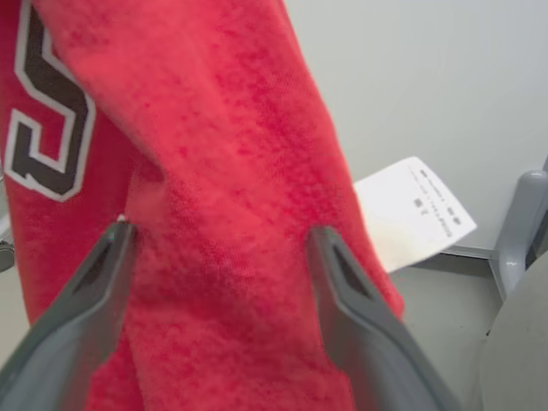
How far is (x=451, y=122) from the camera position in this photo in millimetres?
666

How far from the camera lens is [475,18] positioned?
0.58 m

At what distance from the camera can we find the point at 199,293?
0.10m

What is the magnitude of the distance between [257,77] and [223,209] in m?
0.03

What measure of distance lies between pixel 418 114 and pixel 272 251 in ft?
2.02

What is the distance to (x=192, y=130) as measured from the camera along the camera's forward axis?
9.7 centimetres

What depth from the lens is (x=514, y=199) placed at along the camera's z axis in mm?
716

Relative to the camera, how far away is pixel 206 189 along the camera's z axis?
9.9 centimetres

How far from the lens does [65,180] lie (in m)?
0.11

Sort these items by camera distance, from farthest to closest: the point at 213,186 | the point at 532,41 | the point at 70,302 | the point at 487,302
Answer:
1. the point at 487,302
2. the point at 532,41
3. the point at 213,186
4. the point at 70,302

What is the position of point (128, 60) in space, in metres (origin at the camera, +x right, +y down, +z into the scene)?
(-0.031, -0.031, 0.090)

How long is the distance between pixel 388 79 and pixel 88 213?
1.969ft

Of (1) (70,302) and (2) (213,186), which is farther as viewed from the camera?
(2) (213,186)

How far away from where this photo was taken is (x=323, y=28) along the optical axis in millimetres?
623

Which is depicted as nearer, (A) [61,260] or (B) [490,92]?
(A) [61,260]

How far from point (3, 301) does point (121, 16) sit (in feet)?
2.77

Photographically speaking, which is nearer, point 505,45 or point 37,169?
point 37,169

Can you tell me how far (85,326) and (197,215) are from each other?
3.6 centimetres

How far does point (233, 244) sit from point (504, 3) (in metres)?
0.61

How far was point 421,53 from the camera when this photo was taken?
62.1 centimetres

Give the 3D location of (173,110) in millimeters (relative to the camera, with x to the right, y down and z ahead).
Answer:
(-22, -21, 95)

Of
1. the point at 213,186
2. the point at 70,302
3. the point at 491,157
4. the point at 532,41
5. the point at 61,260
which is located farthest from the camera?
the point at 491,157

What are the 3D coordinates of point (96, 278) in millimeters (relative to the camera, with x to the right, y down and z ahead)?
(-36, 15, 83)
